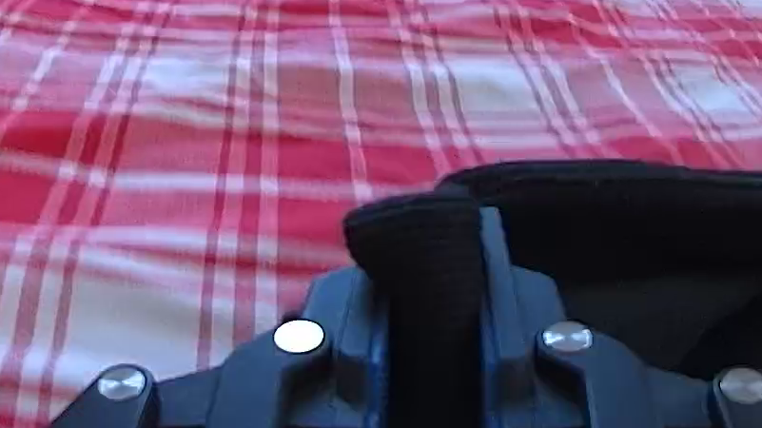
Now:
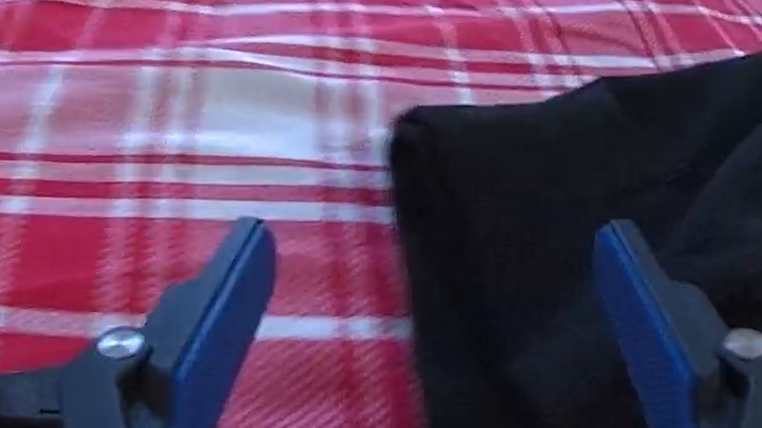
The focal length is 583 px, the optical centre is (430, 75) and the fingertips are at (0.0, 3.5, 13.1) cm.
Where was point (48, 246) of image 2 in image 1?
out of view
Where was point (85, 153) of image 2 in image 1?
out of view
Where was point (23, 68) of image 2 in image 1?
out of view
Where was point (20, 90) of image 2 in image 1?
out of view
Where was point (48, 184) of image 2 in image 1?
out of view
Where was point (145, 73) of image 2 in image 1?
[10, 274]
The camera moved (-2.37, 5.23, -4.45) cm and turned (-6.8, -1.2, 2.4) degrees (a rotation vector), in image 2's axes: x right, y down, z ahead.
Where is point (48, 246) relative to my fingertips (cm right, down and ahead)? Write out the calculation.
In image 1: out of view, so can't triangulate
Depth by eye ≈ 14.1 cm
Right of the camera ≈ -11.3 cm
Down from the camera ≈ 5.1 cm
Offset = (right, down, depth) − fingertips = (-11.3, 5.1, 14.1) − (0.0, 3.5, 13.1) = (-11.3, 1.6, 1.0) cm
Between the fingers? no
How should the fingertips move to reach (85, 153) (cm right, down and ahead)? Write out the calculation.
In image 1: out of view, so can't triangulate
Depth by eye ≈ 16.9 cm
Right of the camera ≈ -11.5 cm
Down from the camera ≈ 2.6 cm
Offset = (right, down, depth) − fingertips = (-11.5, 2.6, 16.9) − (0.0, 3.5, 13.1) = (-11.5, -0.9, 3.8) cm
Between the fingers? no
